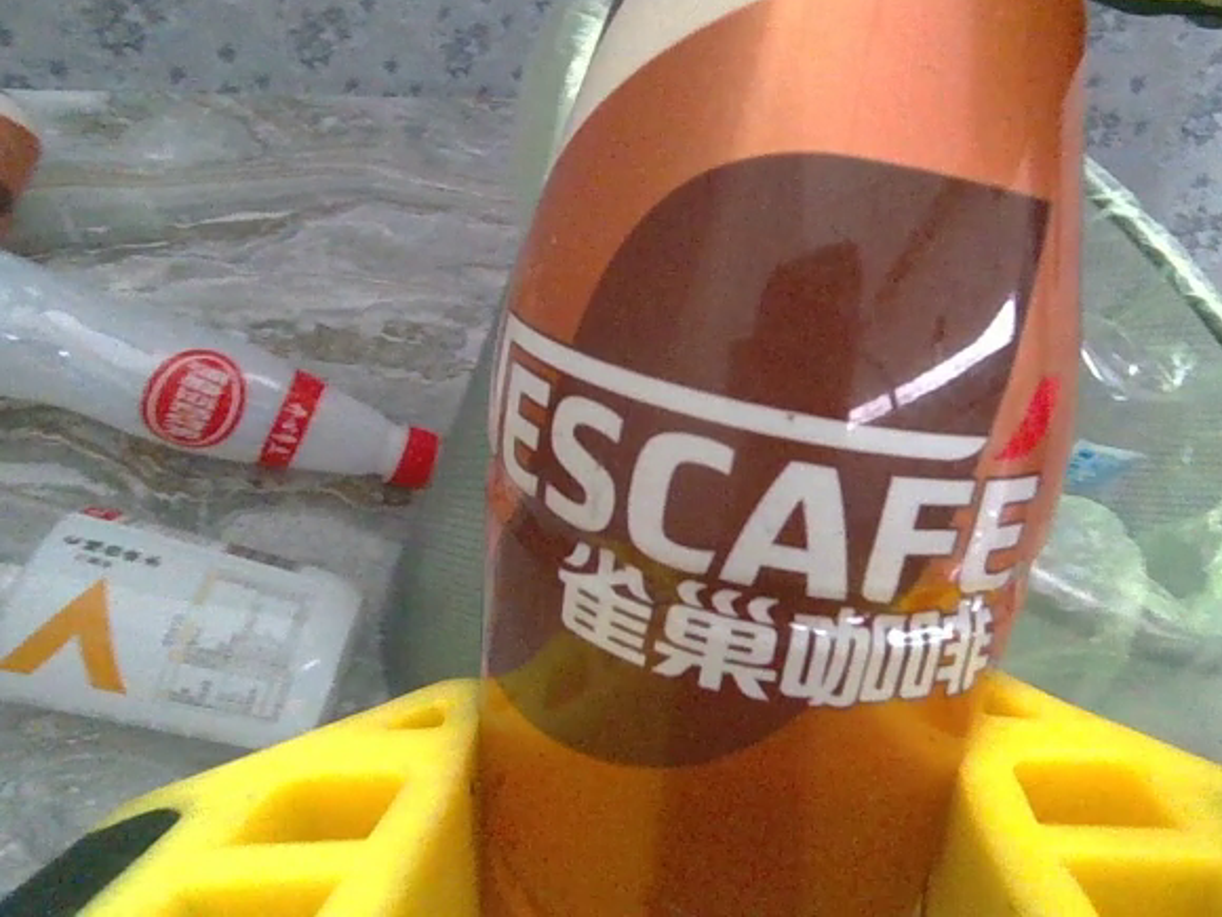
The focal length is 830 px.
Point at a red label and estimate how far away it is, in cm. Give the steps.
Pixel: (213, 401)
Edges: (173, 443), (218, 353)
Size in the image = sqrt((218 - 173)^2 + (443 - 353)^2) = 101 px
Actual size: about 4.3 cm
Depth = focal length * actual size / size in the image = 830 * 4.3 / 101 = 35.3 cm
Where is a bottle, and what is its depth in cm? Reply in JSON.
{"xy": [780, 435], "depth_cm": 5.5}
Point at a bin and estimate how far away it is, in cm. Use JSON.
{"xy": [1201, 357], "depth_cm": 30.1}
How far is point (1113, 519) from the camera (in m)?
0.143
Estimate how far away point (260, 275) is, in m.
0.453
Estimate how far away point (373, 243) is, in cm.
51.1
